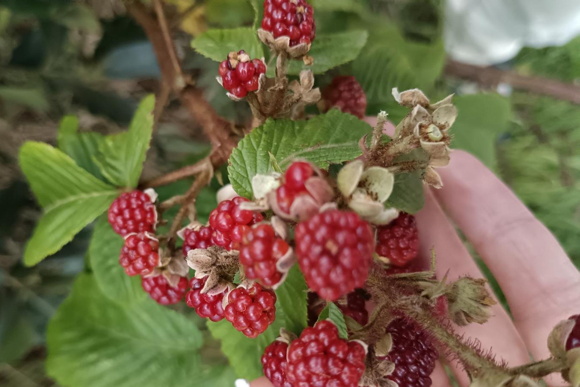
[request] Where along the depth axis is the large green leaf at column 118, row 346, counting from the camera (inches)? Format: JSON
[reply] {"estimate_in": 8}
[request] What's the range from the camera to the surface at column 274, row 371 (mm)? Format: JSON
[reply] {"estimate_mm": 140}
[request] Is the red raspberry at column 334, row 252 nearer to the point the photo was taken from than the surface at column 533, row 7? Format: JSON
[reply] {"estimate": true}
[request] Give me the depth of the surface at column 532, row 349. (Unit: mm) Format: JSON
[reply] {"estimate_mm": 193}
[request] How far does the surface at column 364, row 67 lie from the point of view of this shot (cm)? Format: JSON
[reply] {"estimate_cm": 19}
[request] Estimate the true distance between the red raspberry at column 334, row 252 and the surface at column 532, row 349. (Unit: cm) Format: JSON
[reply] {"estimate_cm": 13}
